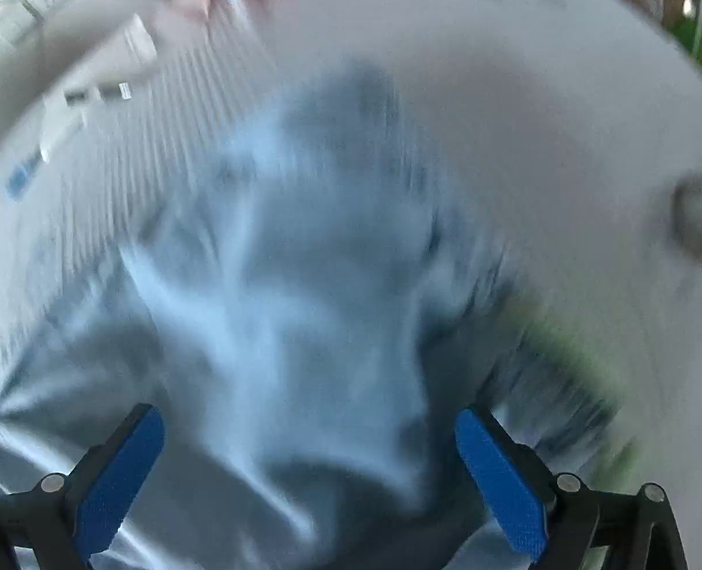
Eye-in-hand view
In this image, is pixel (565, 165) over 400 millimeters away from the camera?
No.
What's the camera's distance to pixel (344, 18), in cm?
Its depth is about 24 centimeters.
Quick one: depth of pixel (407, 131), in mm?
About 194 millimeters from the camera.
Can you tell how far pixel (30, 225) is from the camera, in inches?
Maybe 10 inches.
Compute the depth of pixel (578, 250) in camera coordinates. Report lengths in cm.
16 centimeters.
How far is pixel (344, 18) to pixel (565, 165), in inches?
That's roughly 8 inches.
